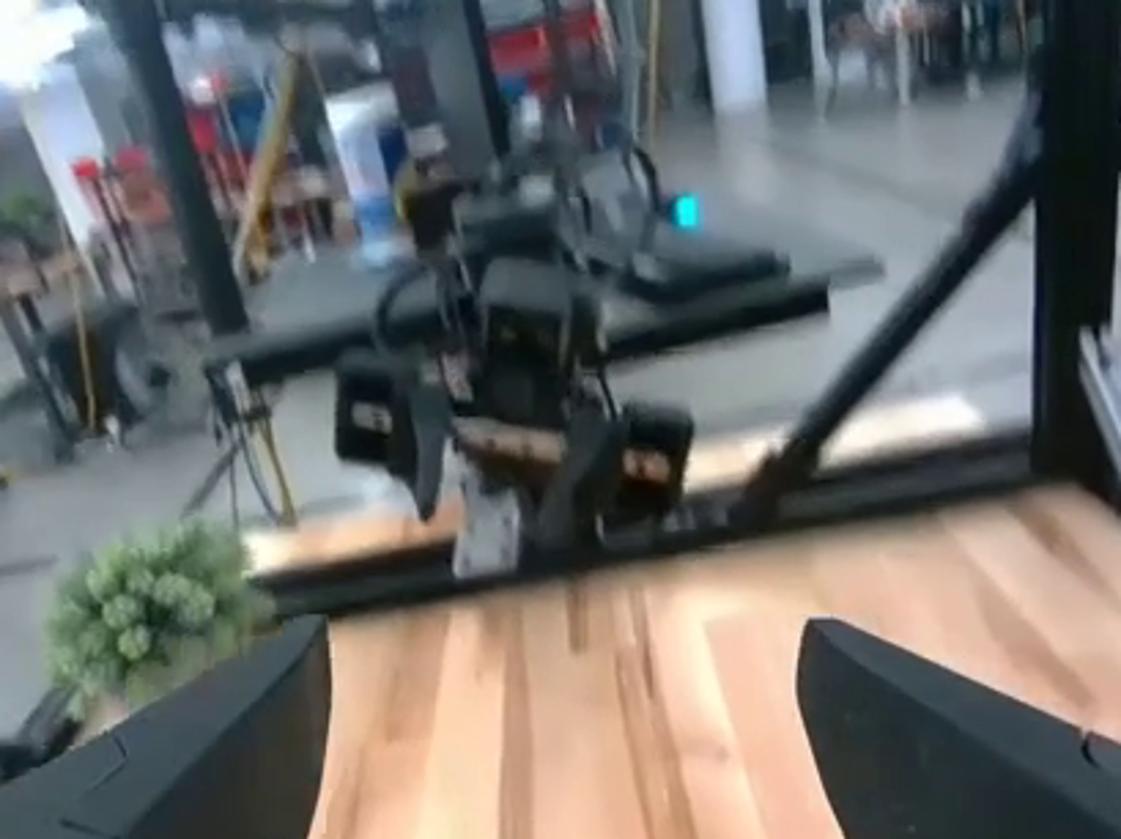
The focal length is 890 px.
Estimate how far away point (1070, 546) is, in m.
0.615
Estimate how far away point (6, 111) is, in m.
4.243
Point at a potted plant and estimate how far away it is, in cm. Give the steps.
Pixel: (160, 604)
Edge pixels: (50, 664), (247, 562)
Size in the image = sqrt((247 - 50)^2 + (664 - 562)^2) = 222 px
Actual size: about 14.1 cm
Depth = focal length * actual size / size in the image = 890 * 14.1 / 222 = 56.5 cm
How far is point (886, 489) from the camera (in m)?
0.710
